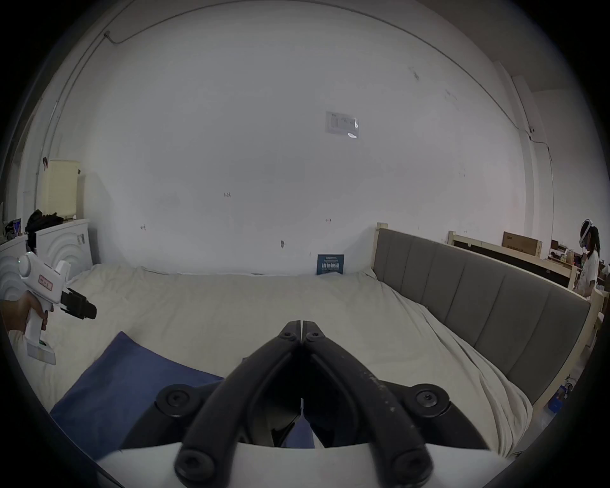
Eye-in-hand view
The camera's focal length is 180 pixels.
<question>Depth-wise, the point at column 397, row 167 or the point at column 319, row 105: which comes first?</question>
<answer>It looks like the point at column 319, row 105 is nearer.</answer>
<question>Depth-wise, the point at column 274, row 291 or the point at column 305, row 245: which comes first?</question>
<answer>It looks like the point at column 274, row 291 is nearer.</answer>
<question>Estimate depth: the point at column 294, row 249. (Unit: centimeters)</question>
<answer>About 108 cm from the camera.</answer>
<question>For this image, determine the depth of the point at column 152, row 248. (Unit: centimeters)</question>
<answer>The point at column 152, row 248 sits about 92 cm away.</answer>
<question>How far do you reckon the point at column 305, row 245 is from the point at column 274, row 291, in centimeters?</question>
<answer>~38 cm</answer>
